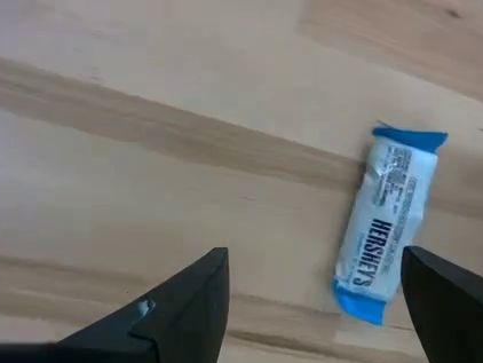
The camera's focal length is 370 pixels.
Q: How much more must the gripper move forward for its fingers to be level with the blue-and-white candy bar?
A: ~5.6cm
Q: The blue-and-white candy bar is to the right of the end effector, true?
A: Yes
